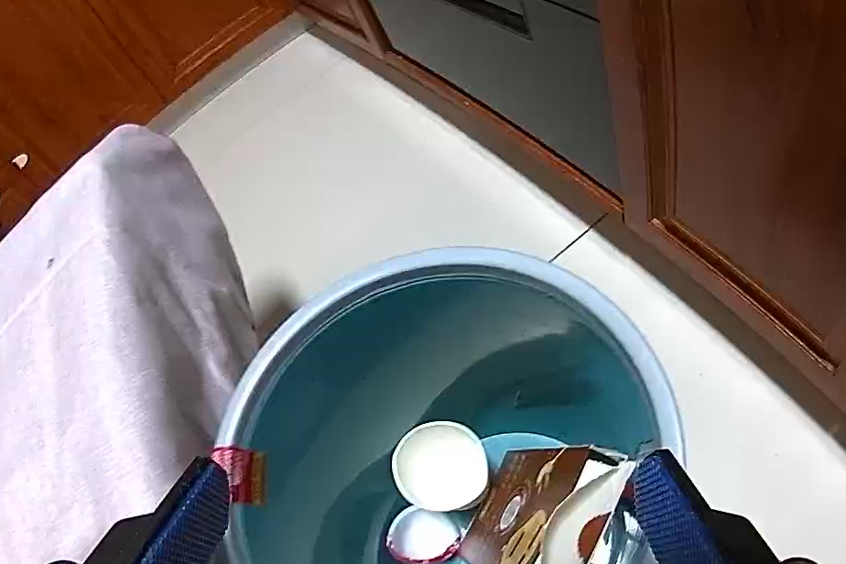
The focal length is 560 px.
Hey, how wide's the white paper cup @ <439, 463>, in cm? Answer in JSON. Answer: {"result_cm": 7.4}
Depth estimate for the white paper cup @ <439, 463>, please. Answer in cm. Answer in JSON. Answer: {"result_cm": 42.3}
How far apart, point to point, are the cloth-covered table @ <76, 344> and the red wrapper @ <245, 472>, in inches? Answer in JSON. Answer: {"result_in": 5.2}
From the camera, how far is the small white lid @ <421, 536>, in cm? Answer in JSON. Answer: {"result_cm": 45.0}
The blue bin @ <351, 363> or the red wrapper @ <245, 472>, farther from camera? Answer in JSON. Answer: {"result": "blue bin"}
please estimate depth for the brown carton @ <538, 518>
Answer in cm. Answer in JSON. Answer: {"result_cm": 32.7}
